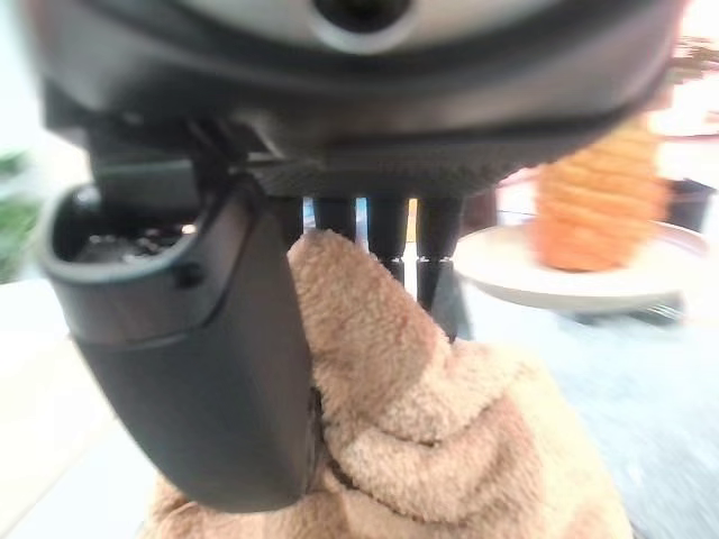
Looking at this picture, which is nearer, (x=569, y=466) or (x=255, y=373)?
(x=255, y=373)

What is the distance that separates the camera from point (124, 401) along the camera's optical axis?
0.048 m

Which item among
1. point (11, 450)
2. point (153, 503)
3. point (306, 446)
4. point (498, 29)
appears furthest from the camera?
point (11, 450)

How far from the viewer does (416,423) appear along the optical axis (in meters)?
0.073

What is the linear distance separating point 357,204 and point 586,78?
83mm

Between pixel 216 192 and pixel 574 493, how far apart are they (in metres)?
0.105

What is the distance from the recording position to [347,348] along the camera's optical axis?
7.9cm

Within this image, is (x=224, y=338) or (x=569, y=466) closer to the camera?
(x=224, y=338)

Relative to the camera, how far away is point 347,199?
0.366 ft

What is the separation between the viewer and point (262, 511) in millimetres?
68

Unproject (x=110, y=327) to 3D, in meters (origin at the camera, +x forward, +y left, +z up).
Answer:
(0.042, 0.031, -0.006)

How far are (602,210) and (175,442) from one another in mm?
289

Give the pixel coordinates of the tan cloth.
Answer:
[427,427]

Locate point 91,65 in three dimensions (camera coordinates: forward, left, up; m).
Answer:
(0.041, 0.032, 0.026)

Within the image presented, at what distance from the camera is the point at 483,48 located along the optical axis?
0.136ft

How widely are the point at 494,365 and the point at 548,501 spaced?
0.031m

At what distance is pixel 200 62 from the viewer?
0.040 metres

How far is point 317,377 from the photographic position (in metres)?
0.080
